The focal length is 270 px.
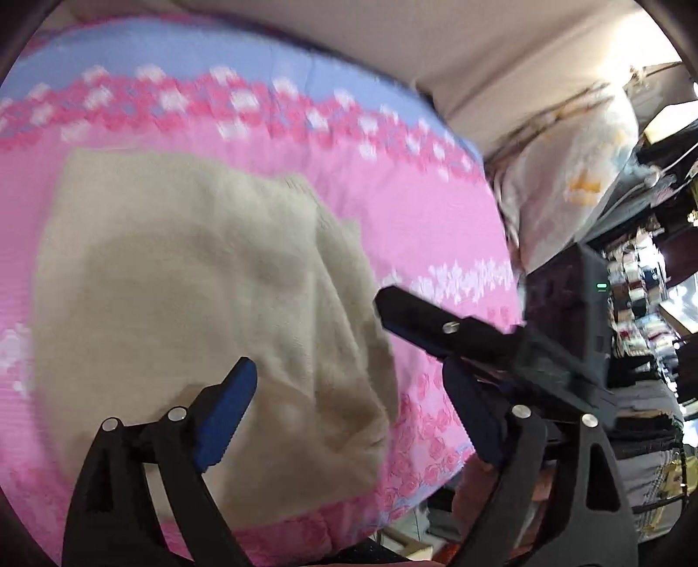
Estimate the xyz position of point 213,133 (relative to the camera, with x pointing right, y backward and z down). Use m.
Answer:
(-0.136, -0.214, -0.157)

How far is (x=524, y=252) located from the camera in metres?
0.58

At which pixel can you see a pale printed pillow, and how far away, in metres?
[567,183], 0.464 metres

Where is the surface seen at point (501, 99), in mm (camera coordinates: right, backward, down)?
(345, -415, -423)

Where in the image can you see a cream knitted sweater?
[210, 305]

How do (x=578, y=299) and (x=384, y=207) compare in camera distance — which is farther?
(x=384, y=207)

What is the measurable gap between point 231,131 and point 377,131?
226 millimetres

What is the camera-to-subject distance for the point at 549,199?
0.51 meters

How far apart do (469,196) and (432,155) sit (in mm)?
113

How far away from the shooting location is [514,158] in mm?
538

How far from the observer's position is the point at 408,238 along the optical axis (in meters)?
0.33

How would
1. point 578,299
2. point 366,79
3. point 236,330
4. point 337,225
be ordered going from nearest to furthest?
point 578,299
point 236,330
point 337,225
point 366,79

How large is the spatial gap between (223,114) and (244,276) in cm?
19.0

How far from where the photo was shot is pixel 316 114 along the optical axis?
0.30 metres

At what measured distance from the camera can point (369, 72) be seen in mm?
387

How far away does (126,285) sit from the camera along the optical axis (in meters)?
0.13

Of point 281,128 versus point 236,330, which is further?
point 281,128

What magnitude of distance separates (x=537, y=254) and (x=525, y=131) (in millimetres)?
334

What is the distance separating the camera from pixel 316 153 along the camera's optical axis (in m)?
0.28
